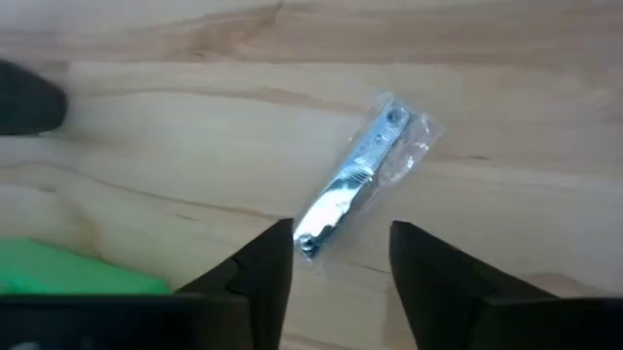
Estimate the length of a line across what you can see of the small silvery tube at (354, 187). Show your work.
True span ≈ 8.6 cm
Endpoints: (303, 254), (414, 110)
Span in the image = √((414 − 303)² + (254 − 110)²) = 182 px
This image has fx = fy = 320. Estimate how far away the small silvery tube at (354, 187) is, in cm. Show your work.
Distance from the camera = focal length × true span / span in the image = 320 × 8.6 / 182 = 15.1 cm
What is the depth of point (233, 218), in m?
0.170
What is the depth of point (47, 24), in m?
0.217
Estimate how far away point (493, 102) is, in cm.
13.3
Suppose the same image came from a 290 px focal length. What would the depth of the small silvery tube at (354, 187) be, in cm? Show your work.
Distance from the camera = focal length × true span / span in the image = 290 × 8.6 / 182 = 13.7 cm
